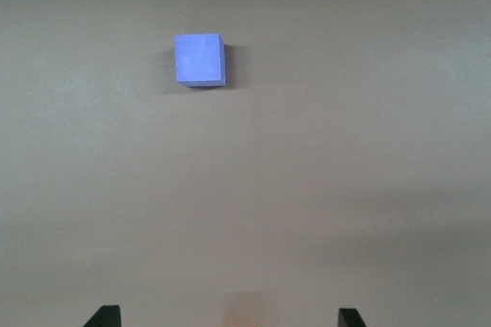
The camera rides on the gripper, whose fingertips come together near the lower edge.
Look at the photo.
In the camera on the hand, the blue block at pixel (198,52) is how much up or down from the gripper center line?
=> up by 19.0 cm
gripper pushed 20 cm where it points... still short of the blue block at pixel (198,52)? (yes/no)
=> yes
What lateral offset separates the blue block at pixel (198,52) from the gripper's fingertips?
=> left by 6.3 cm
